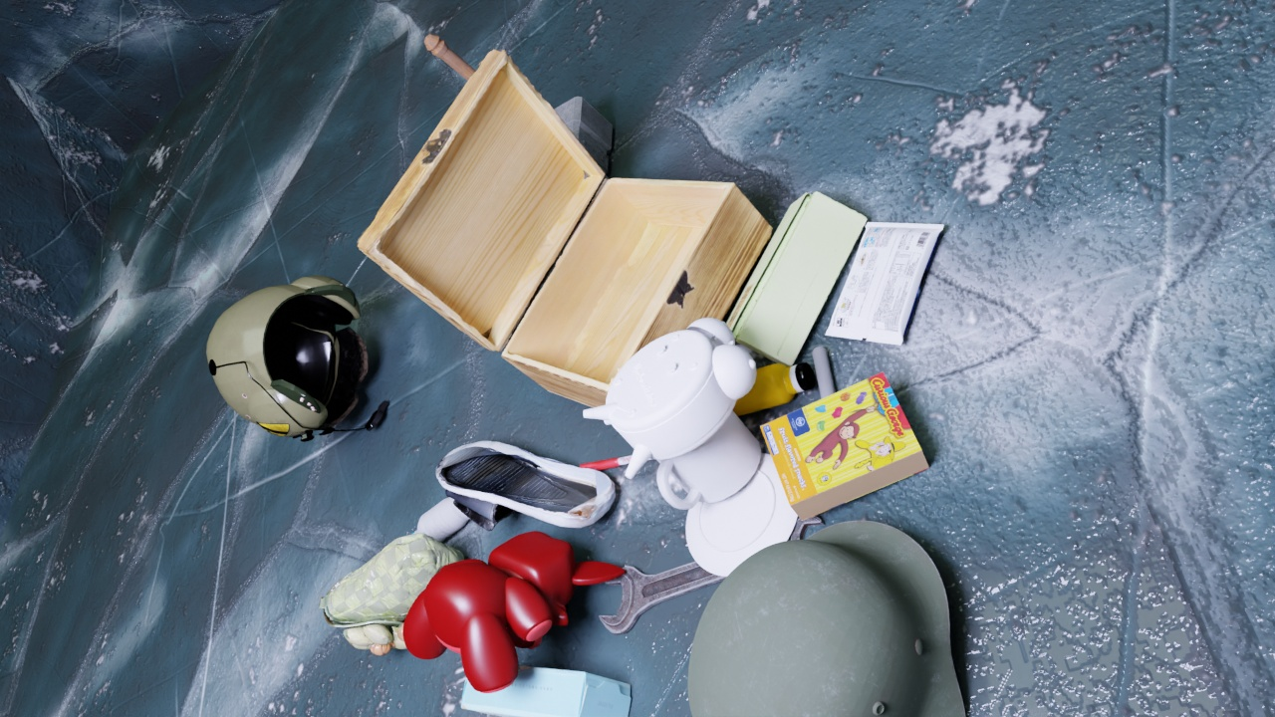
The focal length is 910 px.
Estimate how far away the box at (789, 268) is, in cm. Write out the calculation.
Edges: (834, 199), (755, 351)
True size across the line of sight ≈ 18.8 cm
Apparent size = √((834 - 755)² + (351 - 199)²) = 171 px
Distance from the camera = focal length · true size / apparent size = 910 · 18.8 / 171 = 100.0 cm
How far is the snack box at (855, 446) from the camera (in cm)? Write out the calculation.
Edges: (778, 477), (909, 422)
True size across the line of sight ≈ 13.2 cm
Apparent size = √((909 - 778)² + (477 - 422)²) = 142 px
Distance from the camera = focal length · true size / apparent size = 910 · 13.2 / 142 = 84.6 cm
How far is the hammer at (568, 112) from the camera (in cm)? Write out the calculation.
Edges: (426, 35), (611, 157)
True size across the line of sight ≈ 30.0 cm
Apparent size = √((611 - 426)² + (157 - 35)²) = 222 px
Distance from the camera = focal length · true size / apparent size = 910 · 30.0 / 222 = 123.0 cm
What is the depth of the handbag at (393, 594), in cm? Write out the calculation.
Edges: (425, 534), (352, 646)
True size across the line of sight ≈ 16.7 cm
Apparent size = √((425 - 352)² + (646 - 534)²) = 134 px
Distance from the camera = focal length · true size / apparent size = 910 · 16.7 / 134 = 113.4 cm
